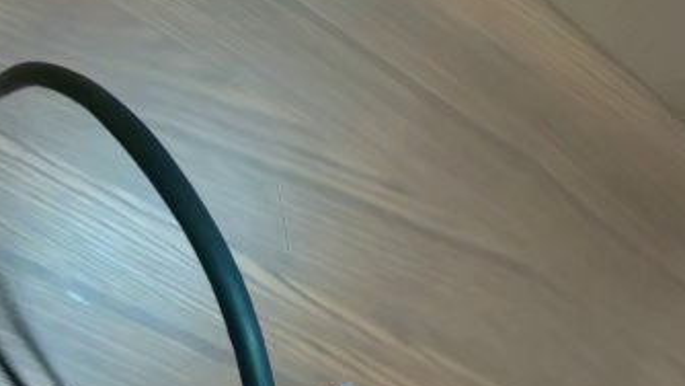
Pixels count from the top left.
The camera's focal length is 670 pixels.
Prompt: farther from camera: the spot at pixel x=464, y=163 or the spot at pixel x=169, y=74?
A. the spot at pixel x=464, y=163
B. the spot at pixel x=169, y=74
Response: A. the spot at pixel x=464, y=163

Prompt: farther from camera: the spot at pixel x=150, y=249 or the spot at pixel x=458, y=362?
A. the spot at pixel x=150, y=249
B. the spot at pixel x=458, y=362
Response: B. the spot at pixel x=458, y=362

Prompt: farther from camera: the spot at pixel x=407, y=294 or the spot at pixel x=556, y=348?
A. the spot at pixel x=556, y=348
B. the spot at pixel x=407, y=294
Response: A. the spot at pixel x=556, y=348

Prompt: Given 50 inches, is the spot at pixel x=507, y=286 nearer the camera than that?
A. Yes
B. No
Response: A. Yes

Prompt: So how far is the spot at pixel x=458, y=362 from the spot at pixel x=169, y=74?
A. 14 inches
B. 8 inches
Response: A. 14 inches

